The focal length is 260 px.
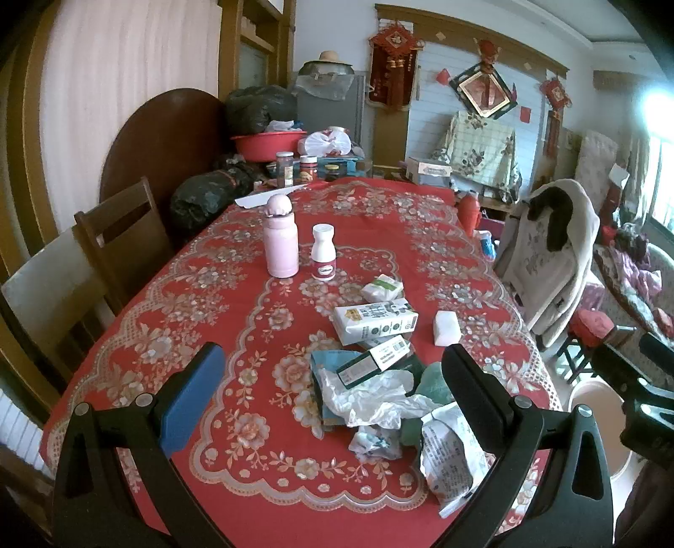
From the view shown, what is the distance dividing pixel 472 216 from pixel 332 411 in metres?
1.31

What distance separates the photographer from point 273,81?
2034mm

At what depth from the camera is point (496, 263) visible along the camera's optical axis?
1.11 metres

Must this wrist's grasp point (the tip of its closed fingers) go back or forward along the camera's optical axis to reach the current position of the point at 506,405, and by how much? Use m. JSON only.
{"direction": "back", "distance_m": 0.067}

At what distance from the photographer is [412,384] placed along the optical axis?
0.961 ft

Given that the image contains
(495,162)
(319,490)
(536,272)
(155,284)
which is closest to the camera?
(319,490)

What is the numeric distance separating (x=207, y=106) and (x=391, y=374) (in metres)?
1.65

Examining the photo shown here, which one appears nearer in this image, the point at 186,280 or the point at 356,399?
the point at 356,399

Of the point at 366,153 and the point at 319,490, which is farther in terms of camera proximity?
the point at 366,153

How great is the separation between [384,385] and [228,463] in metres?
0.21

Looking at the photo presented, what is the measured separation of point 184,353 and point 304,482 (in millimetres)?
263

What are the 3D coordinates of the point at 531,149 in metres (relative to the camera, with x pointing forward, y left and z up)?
(2.203, -2.424, 1.537)

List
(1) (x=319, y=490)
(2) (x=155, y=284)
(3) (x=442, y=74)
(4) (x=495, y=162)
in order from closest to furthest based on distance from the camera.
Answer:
1. (1) (x=319, y=490)
2. (2) (x=155, y=284)
3. (3) (x=442, y=74)
4. (4) (x=495, y=162)

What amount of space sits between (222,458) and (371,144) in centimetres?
286.3

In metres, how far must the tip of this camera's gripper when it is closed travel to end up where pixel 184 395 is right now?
0.08

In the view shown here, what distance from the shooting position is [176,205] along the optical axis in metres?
0.84

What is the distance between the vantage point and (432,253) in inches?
25.27

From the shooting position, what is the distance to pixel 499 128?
2.10 m

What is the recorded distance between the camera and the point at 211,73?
1.23m

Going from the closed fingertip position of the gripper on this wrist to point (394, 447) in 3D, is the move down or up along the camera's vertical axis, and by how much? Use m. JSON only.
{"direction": "down", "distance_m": 0.151}

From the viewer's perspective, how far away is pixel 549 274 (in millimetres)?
699

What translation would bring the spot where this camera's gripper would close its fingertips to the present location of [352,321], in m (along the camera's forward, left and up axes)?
(0.214, -0.026, -0.027)

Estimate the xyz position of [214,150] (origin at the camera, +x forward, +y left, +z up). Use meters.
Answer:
(1.317, 0.718, 0.754)

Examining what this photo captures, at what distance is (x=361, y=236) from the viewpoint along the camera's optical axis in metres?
0.70

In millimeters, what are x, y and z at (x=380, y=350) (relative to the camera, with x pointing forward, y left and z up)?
(267, -51, -81)

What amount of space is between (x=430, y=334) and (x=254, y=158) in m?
1.33
